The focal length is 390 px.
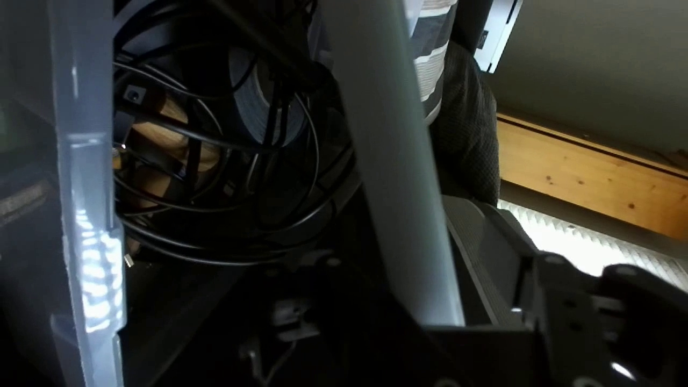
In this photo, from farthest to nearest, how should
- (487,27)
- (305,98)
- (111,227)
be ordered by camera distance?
(487,27), (305,98), (111,227)

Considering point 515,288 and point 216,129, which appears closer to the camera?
point 515,288

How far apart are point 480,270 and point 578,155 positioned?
1458 millimetres

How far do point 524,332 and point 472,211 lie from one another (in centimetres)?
79.1

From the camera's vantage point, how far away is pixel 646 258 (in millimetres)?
1898

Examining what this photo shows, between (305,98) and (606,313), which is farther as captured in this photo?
(305,98)

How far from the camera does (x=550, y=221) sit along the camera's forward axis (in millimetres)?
2027

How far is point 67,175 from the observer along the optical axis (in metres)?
0.130

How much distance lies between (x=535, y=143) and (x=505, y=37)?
57.0 cm

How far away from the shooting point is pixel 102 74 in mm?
122

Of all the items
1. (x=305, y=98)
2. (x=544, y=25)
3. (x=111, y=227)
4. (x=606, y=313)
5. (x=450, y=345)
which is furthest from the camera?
(x=544, y=25)

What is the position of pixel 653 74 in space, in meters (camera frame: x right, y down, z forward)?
(1.439, -0.567, 1.856)

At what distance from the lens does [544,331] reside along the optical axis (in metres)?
0.086

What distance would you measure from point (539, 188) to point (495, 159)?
1.049 metres

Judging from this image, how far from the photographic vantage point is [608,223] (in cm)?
202.3

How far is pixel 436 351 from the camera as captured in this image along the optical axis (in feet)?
0.250

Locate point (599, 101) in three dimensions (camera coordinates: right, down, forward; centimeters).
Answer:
(125.3, -46.8, 196.9)

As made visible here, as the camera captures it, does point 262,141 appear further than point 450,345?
Yes

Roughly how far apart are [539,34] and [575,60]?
21.6 cm

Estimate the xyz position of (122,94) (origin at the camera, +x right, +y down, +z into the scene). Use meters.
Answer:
(-0.155, -0.070, 0.273)

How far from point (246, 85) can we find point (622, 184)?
2110 mm

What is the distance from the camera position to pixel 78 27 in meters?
0.111

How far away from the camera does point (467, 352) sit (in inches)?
3.44
